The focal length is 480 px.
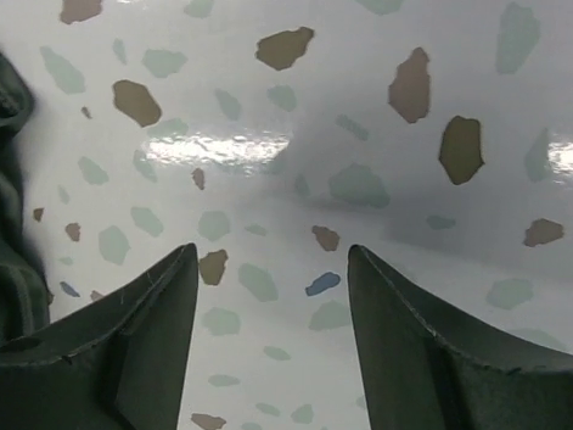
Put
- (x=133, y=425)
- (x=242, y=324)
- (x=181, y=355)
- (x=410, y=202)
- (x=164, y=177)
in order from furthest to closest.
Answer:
1. (x=242, y=324)
2. (x=164, y=177)
3. (x=410, y=202)
4. (x=181, y=355)
5. (x=133, y=425)

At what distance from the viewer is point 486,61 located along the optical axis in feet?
0.411

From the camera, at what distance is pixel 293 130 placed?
154 mm

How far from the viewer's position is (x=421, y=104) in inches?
5.36

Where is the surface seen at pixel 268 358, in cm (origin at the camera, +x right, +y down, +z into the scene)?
(-0.8, 6.1, 20.6)

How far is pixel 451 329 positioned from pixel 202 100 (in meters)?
0.113

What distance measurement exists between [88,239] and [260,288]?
8.5 cm

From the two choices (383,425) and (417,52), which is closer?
(383,425)

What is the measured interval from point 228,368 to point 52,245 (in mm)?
101

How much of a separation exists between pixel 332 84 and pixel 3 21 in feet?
0.433

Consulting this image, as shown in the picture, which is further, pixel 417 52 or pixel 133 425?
pixel 417 52

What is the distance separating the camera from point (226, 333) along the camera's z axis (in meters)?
0.208

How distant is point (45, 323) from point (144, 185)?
11.7 cm

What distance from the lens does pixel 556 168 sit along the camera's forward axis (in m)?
0.131

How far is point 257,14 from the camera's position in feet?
0.463

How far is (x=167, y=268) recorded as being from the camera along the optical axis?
0.389 ft

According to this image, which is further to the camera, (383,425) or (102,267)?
(102,267)

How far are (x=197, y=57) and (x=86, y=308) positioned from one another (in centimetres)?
9.3

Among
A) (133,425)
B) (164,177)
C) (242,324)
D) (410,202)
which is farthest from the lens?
(242,324)

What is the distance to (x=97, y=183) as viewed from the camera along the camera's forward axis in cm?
19.6

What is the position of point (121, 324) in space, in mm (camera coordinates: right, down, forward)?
(-29, 19, 84)

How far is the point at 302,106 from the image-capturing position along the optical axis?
0.490 ft

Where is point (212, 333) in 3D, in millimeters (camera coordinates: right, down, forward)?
(-33, 52, 211)
